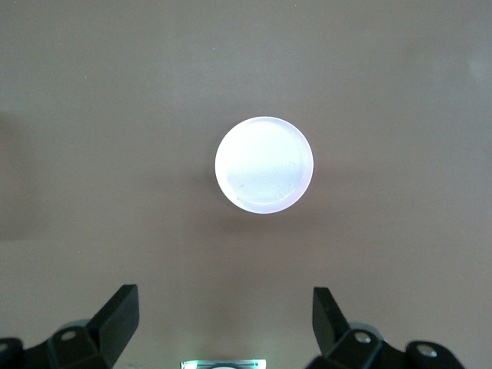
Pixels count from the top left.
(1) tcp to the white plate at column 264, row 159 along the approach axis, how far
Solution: 41.5 cm
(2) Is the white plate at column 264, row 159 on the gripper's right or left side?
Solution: Right
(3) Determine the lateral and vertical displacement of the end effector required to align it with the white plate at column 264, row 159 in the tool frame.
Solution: Right by 4.6 cm and up by 6.2 cm
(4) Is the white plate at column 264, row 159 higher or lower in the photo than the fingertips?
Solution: Higher
